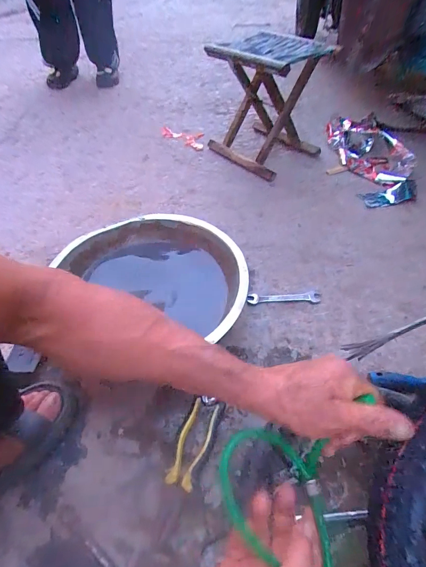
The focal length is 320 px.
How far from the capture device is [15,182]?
42.57 inches

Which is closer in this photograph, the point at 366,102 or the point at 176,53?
the point at 366,102

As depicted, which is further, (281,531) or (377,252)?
(377,252)

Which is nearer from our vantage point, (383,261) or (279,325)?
(279,325)

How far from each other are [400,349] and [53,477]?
61.7 cm

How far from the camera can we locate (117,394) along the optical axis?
0.55 metres

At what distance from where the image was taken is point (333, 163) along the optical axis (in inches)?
39.62

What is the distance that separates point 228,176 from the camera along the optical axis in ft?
3.23

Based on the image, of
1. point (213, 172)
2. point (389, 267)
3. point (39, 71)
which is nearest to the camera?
point (389, 267)

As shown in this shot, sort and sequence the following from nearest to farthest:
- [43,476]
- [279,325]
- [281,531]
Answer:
[281,531], [43,476], [279,325]

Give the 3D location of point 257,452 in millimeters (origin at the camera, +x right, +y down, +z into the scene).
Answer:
(66, 250, 470)

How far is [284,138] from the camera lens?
104.8cm

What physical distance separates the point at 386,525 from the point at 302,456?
7.16 inches

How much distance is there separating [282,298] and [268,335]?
0.09 metres

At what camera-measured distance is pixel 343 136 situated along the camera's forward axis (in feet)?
3.47

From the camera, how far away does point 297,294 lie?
667 mm

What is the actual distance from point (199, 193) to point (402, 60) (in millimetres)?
790

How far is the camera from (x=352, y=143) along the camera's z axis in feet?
3.49

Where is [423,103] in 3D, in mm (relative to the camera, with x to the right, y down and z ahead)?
(755, -646, 1137)

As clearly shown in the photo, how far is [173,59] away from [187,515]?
7.012ft

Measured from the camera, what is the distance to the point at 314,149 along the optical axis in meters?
1.02

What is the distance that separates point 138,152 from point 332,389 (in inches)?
41.88

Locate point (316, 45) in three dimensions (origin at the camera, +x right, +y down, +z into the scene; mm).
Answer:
(262, -604, 803)
